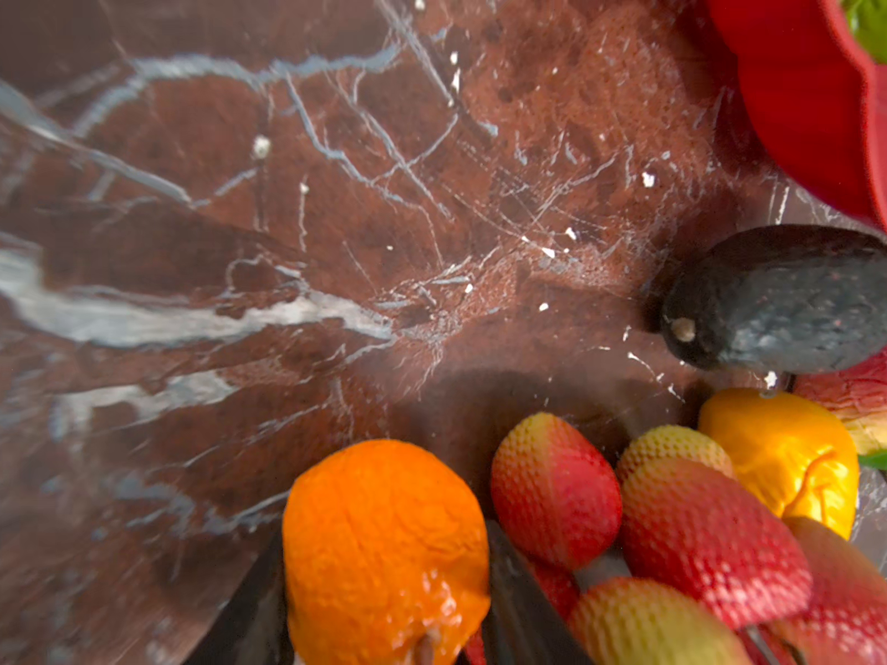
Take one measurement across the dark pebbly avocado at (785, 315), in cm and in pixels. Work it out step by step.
True size ≈ 4.6 cm
Opposite edges: (783, 371), (790, 225)
Apparent size = √((790 − 783)² + (371 − 225)²) = 146 px
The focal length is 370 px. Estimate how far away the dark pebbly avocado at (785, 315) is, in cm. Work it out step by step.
Depth = focal length × true size ÷ apparent size = 370 × 4.6 ÷ 146 = 11.7 cm
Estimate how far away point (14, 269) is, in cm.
7.8
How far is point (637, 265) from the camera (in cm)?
14.4
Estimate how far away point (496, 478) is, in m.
0.11
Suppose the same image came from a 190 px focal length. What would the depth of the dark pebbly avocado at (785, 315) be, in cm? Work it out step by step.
Depth = focal length × true size ÷ apparent size = 190 × 4.6 ÷ 146 = 6.0 cm
